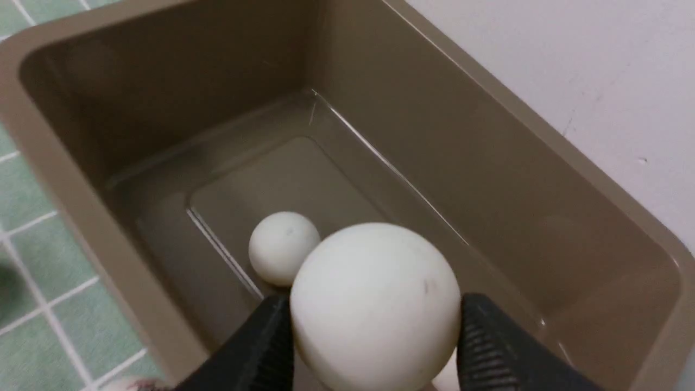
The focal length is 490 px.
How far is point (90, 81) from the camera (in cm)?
24.9
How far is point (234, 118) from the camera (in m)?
0.339
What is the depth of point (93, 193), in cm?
18.7
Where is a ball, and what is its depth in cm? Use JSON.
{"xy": [375, 296], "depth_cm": 10.3}
